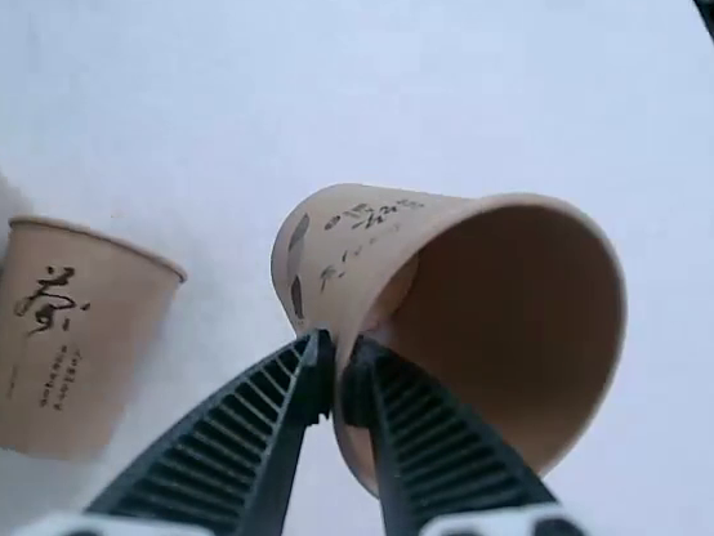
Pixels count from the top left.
foreground pick, the spot at x=103, y=307 vs the spot at x=267, y=456:
The spot at x=267, y=456.
direct distance the spot at x=267, y=456–the spot at x=255, y=222:
0.245 m.
nearest to cam (the spot at x=312, y=440|the spot at x=440, y=443):
The spot at x=440, y=443.
depth to the spot at x=610, y=519:
0.316 m.
depth reading for the spot at x=311, y=492:
0.285 m.
